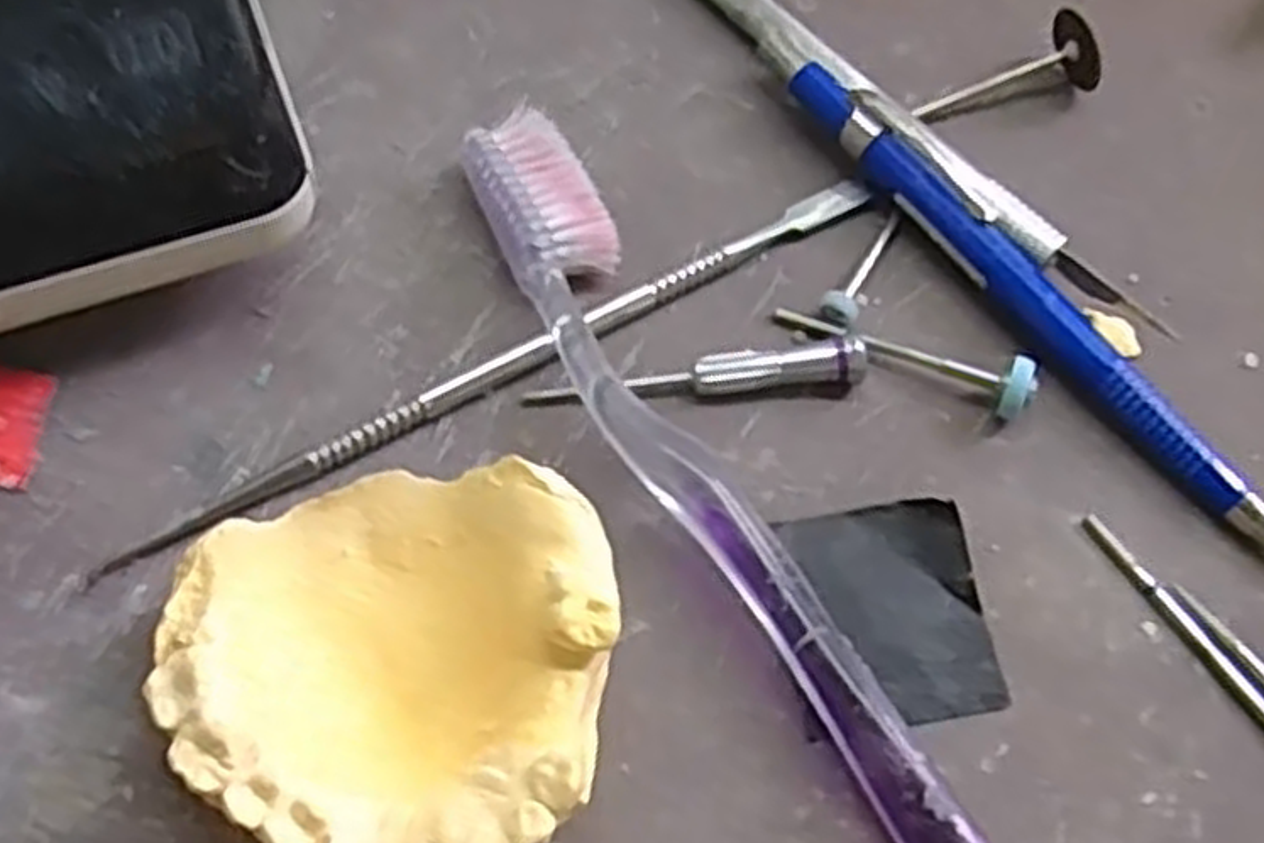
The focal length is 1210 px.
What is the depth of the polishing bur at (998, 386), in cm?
21.4
